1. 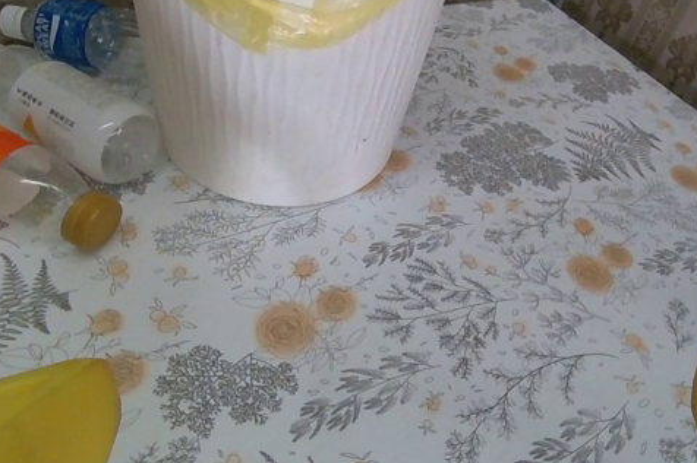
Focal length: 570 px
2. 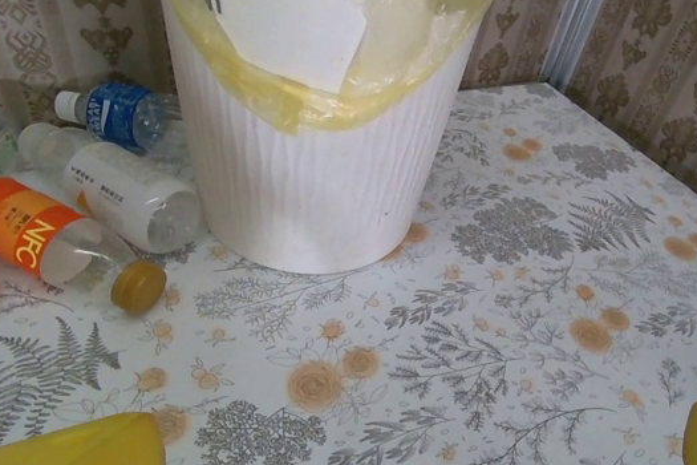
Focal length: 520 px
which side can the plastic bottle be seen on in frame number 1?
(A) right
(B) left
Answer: (B)
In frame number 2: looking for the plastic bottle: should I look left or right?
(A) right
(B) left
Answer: (B)
